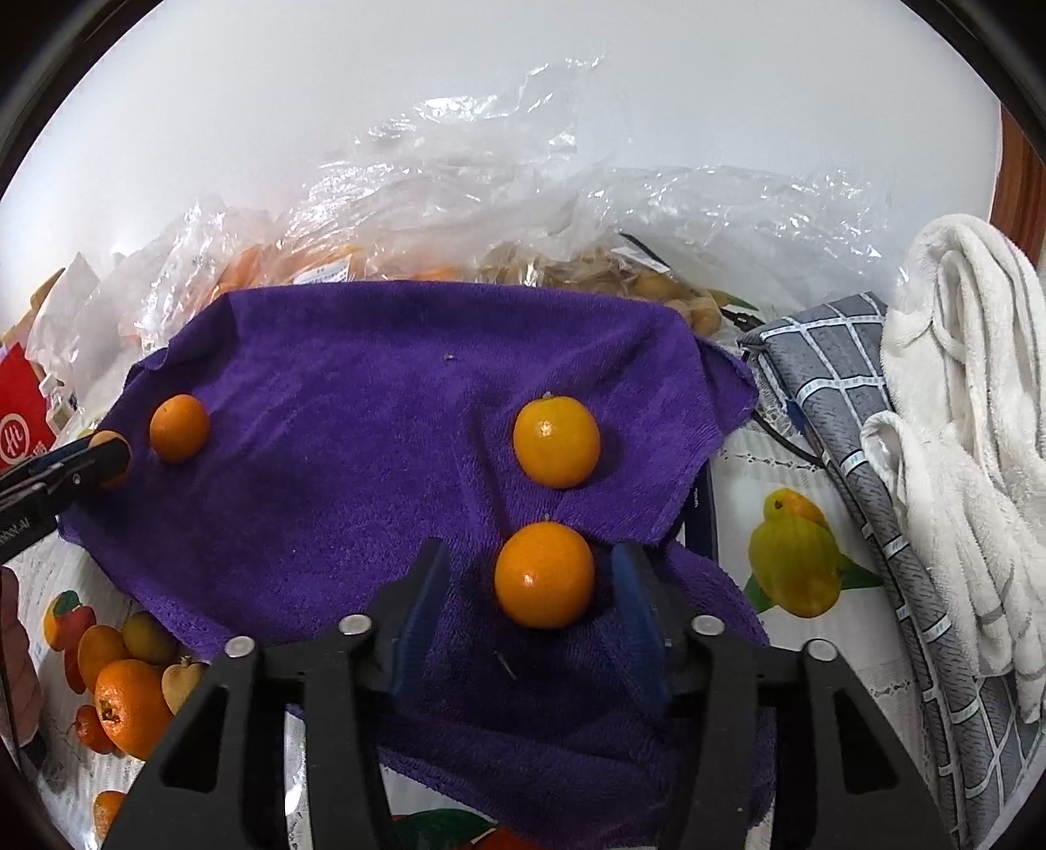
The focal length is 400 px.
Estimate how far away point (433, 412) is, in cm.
18.5
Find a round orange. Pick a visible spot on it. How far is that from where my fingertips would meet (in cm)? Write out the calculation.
Where the fingertips would meet: at (534, 556), depth ~ 12.9 cm
Round orange: at (546, 567), depth ~ 10.8 cm
Forward = object depth - fingertip depth = 10.8 - 12.9 = -2.1 cm
Right of the fingertips ~ 0.3 cm
Down from the fingertips ~ -0.2 cm
Straight-line distance = sqrt(forward**2 + right**2 + down**2) = sqrt((-2.1)**2 + 0.3**2 + (-0.2)**2) = 2.1 cm
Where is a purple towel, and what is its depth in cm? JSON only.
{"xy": [365, 408], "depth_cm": 18.8}
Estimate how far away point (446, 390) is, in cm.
19.4
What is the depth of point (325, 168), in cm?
25.4
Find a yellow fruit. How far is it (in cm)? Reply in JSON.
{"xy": [793, 556], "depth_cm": 13.9}
